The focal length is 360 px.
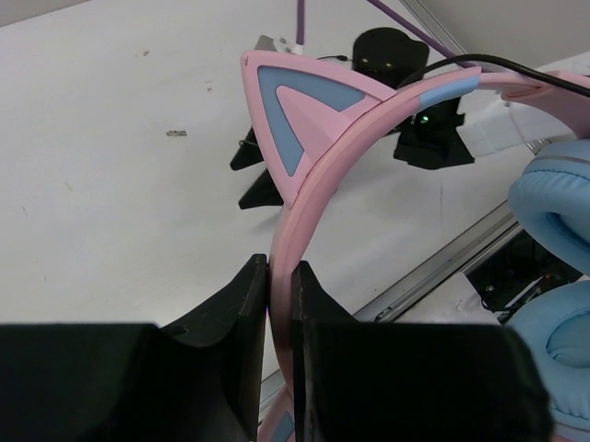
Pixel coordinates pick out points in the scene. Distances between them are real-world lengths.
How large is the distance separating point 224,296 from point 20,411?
0.230 ft

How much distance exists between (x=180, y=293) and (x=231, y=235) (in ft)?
0.357

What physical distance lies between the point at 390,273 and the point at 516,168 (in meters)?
0.337

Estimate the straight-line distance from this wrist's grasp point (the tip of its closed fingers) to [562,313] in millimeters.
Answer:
142

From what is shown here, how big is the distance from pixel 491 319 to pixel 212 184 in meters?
0.475

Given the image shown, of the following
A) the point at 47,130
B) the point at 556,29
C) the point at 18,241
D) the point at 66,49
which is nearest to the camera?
the point at 18,241

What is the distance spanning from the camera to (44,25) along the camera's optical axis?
0.599 meters

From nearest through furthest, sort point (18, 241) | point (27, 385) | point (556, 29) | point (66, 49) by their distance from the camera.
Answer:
1. point (27, 385)
2. point (18, 241)
3. point (66, 49)
4. point (556, 29)

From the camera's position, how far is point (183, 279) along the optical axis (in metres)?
0.504

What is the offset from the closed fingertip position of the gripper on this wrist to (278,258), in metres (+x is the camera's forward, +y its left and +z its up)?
(-0.024, -0.001, 0.005)

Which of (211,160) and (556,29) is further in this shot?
(556,29)

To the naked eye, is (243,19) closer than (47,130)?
No

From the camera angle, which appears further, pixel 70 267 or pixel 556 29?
pixel 556 29

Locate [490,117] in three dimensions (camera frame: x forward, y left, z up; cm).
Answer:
(33.0, -18.0, 9.8)

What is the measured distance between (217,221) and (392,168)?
1.010ft

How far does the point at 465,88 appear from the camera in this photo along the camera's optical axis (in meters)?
0.123

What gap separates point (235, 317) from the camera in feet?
0.277

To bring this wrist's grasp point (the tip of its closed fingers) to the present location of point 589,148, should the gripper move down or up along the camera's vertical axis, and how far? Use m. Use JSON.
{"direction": "up", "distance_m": 0.047}

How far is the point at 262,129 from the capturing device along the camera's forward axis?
11.7 cm

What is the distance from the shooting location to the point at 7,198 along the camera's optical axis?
49.9cm

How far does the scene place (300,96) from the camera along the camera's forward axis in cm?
11.6

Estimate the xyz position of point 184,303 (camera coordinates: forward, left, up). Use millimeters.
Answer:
(494, 150, -108)

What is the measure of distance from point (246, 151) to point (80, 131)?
0.287 m

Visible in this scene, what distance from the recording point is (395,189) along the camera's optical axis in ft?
1.990

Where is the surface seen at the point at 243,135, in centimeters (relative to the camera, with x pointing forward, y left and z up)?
(59.3, 8.4, 14.5)

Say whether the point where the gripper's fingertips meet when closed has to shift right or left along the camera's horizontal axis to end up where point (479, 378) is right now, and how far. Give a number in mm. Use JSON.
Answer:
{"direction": "right", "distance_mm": 22}

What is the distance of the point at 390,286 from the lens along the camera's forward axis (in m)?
0.550
